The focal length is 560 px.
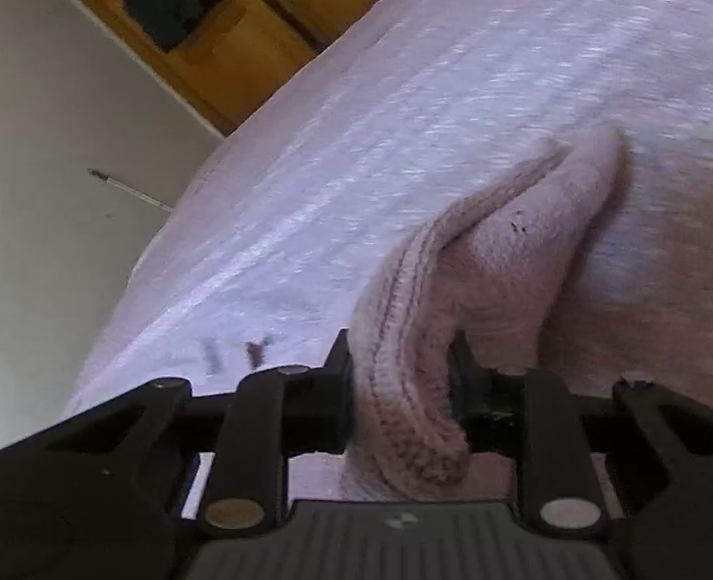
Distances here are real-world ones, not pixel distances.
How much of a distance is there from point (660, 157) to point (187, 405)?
24.7cm

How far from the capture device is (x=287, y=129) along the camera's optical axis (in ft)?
3.21

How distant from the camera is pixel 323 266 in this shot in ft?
1.54

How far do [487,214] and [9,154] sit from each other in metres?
2.74

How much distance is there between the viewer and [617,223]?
0.24 metres

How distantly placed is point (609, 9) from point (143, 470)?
443 millimetres

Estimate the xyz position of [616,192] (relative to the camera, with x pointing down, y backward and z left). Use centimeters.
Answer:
(-4.5, -25.4, -12.7)

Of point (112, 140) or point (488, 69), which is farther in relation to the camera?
point (112, 140)

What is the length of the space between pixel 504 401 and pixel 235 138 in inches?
58.87

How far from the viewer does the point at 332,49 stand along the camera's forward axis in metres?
1.32

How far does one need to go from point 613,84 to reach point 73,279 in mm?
2426

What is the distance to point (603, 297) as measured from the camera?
22.7 cm

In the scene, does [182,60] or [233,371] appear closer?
[233,371]

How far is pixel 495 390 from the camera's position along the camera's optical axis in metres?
0.10

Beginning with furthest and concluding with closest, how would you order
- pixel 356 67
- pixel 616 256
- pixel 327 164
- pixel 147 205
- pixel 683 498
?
1. pixel 147 205
2. pixel 356 67
3. pixel 327 164
4. pixel 616 256
5. pixel 683 498

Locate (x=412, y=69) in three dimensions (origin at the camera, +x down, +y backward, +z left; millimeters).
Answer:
(-267, -653, -66)

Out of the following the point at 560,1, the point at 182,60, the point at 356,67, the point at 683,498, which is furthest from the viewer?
the point at 182,60

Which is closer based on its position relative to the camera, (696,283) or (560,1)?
(696,283)

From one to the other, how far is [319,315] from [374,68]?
20.74 inches

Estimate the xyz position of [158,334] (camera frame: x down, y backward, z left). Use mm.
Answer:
(64, -720, 260)

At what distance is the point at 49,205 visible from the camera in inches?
92.29

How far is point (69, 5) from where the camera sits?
9.801 feet

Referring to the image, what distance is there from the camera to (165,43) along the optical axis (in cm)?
304.7
